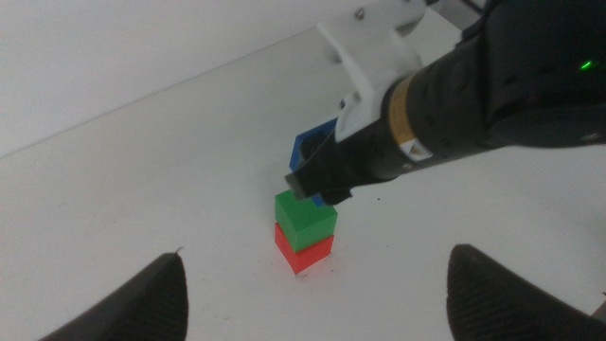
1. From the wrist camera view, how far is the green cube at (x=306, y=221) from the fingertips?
around 31.3 centimeters
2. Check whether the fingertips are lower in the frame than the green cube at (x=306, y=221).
yes
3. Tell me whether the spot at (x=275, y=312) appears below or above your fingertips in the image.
below
